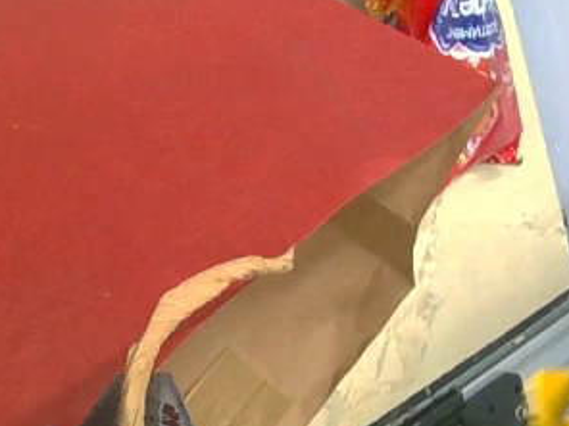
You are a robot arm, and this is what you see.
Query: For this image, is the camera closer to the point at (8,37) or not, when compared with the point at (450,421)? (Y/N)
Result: Y
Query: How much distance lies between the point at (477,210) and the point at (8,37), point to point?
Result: 51.7 centimetres
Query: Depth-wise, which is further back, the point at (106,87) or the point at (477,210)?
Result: the point at (477,210)
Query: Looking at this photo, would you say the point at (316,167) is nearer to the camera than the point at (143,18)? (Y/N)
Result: Y
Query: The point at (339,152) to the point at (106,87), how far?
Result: 7.9 centimetres
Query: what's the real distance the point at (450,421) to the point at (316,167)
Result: 46.6 centimetres
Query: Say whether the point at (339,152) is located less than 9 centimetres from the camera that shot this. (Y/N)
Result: N
